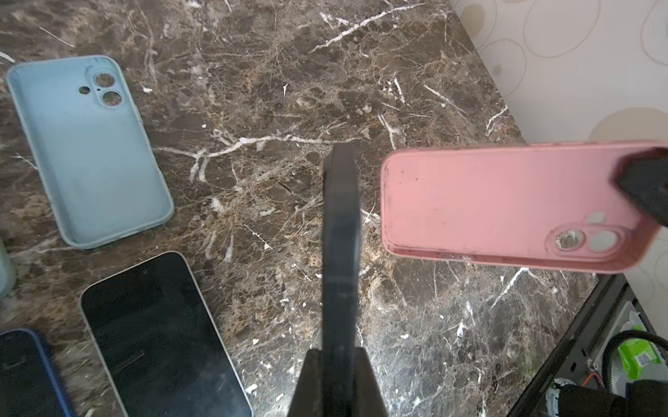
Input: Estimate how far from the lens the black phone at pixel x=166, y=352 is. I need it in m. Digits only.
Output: 0.20
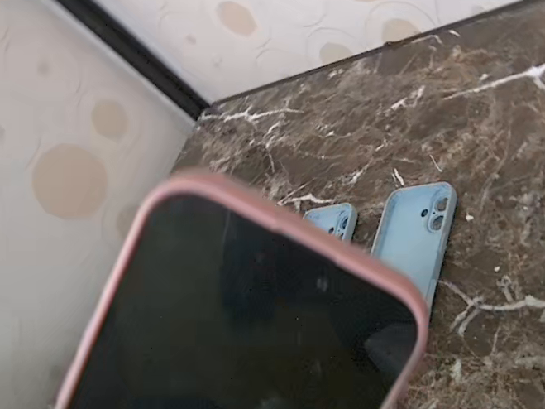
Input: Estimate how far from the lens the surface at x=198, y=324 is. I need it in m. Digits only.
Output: 0.14
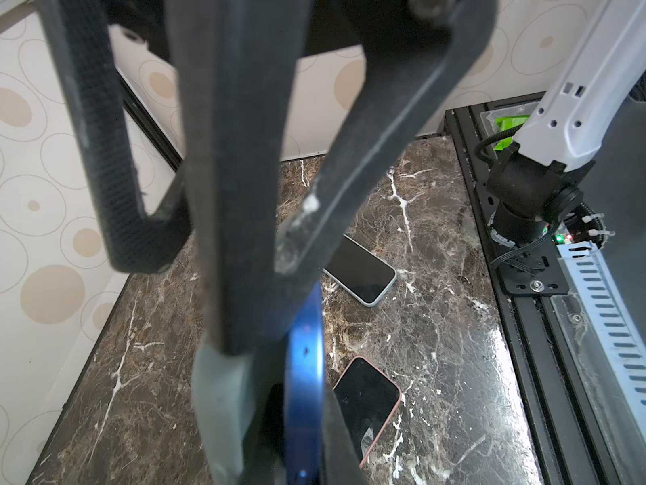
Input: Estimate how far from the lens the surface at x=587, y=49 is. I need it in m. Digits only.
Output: 0.26
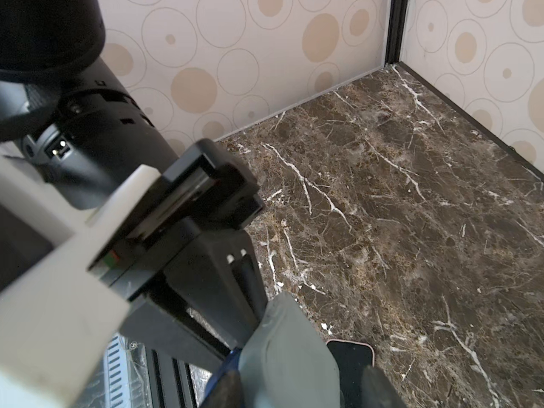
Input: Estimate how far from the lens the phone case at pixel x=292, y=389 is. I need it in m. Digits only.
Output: 0.11
